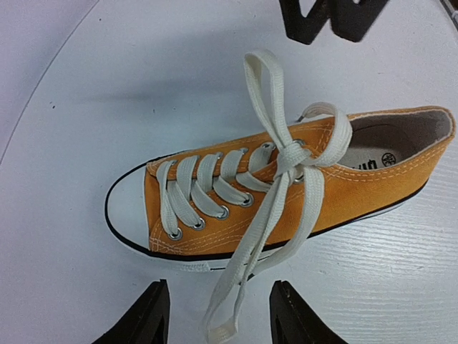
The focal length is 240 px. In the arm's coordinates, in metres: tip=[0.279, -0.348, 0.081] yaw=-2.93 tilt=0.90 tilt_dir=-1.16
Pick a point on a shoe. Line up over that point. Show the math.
Shoe: at (227, 206)
Where the gripper would land: (230, 289)
Offset right in the image: about -0.006 m
Offset up in the image: about 0.047 m
Image right, in the arm's axes = (cos(yaw), sin(yaw)) = (cos(-2.93), sin(-2.93)) = (-0.978, -0.210)
Image up, in the arm's axes = (-sin(yaw), cos(yaw)) = (0.210, -0.978)
Move = offset right * image right + offset up * image up = -0.006 * (-0.978, -0.210) + 0.047 * (0.210, -0.978) = (0.016, -0.045) m
Target = tip + move = (0.279, -0.348) + (0.016, -0.045) = (0.295, -0.393) m
Distance to move = sqrt(0.016^2 + (-0.045)^2) = 0.048 m
Lined up before the move (within 0.02 m)? 0.048 >= 0.02, so no
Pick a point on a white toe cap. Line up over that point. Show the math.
White toe cap: at (126, 209)
Where the gripper would land: (230, 289)
Offset right in the image: about -0.079 m
Offset up in the image: about 0.048 m
Image right, in the arm's axes = (cos(yaw), sin(yaw)) = (cos(-2.93), sin(-2.93)) = (-0.978, -0.210)
Image up, in the arm's axes = (-sin(yaw), cos(yaw)) = (0.210, -0.978)
Move = offset right * image right + offset up * image up = -0.079 * (-0.978, -0.210) + 0.048 * (0.210, -0.978) = (0.087, -0.030) m
Target = tip + move = (0.279, -0.348) + (0.087, -0.030) = (0.366, -0.378) m
Distance to move = sqrt(0.087^2 + (-0.030)^2) = 0.092 m
Lined up before the move (within 0.02 m)? 0.092 >= 0.02, so no
